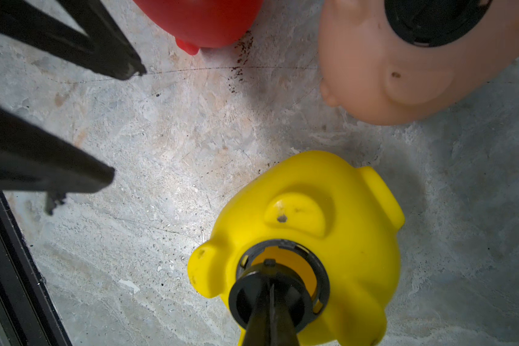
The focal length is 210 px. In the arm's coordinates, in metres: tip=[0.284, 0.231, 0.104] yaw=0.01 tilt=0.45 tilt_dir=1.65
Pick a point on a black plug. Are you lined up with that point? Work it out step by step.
Black plug: at (243, 304)
Where the gripper would land: (270, 237)
Gap right in the picture ≈ -0.010 m
Gap up in the picture ≈ -0.002 m
Picture right, in the arm's axes = (cos(yaw), sin(yaw)) = (cos(0.01), sin(0.01)) = (1.000, 0.010)
Picture up, in the arm's axes = (-sin(yaw), cos(yaw)) = (-0.010, 1.000)
Move = gap right × picture right + gap up × picture up = -0.010 × (1.000, 0.010) + (-0.002) × (-0.010, 1.000) = (-0.010, -0.002) m
New position = tip + move = (0.284, 0.231) + (-0.010, -0.002) = (0.274, 0.229) m
Length of the move = √((-0.010)² + (-0.002)²) = 0.010 m
Lined up (within 0.02 m)? 0.010 < 0.02, so yes
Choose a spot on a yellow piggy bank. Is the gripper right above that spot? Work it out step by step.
Yellow piggy bank: at (355, 254)
Where the gripper would land: (270, 237)
Gap right in the picture ≈ 0.042 m
Gap up in the picture ≈ 0.019 m (measured in the arm's xy plane; from this camera angle, the point appears below the landing spot)
Picture right, in the arm's axes = (cos(yaw), sin(yaw)) = (cos(0.01), sin(0.01)) = (1.000, 0.010)
Picture up, in the arm's axes = (-sin(yaw), cos(yaw)) = (-0.010, 1.000)
Move = gap right × picture right + gap up × picture up = 0.042 × (1.000, 0.010) + 0.019 × (-0.010, 1.000) = (0.042, 0.019) m
New position = tip + move = (0.284, 0.231) + (0.042, 0.019) = (0.326, 0.250) m
Length of the move = √(0.042² + 0.019²) = 0.046 m
Lined up (within 0.02 m)? 0.046 ≥ 0.02, so no
